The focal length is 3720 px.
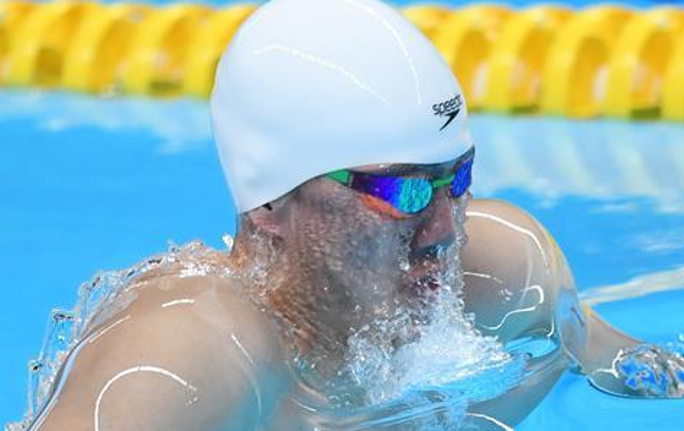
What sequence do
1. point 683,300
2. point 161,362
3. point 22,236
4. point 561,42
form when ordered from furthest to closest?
point 561,42, point 22,236, point 683,300, point 161,362

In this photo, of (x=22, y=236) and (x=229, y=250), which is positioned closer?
(x=229, y=250)

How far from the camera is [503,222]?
5.99 metres

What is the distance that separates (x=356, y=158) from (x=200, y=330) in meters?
0.38

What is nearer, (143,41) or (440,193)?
(440,193)

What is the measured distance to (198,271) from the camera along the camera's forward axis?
5164mm

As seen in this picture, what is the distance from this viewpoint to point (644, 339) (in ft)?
24.4

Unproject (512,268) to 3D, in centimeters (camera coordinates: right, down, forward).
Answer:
(27, 8, 593)

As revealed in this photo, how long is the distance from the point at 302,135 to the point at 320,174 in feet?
0.19

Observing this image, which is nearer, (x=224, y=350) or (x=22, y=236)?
(x=224, y=350)

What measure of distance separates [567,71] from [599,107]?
0.49ft

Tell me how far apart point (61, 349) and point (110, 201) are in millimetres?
3842

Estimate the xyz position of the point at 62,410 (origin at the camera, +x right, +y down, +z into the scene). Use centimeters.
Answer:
(-35, 25, 472)

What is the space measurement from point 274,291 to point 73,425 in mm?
605

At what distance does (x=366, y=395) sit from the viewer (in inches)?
212

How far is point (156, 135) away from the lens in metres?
11.4

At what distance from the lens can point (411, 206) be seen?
5.05 metres

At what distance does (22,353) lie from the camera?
7.98 meters

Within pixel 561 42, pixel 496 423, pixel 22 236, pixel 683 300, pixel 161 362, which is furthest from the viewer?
pixel 561 42

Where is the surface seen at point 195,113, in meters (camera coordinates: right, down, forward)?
(-0.47, -0.33, 11.96)

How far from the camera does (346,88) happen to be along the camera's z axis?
5079 mm

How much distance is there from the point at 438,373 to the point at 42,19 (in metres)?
7.64

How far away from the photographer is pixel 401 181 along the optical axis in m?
5.04
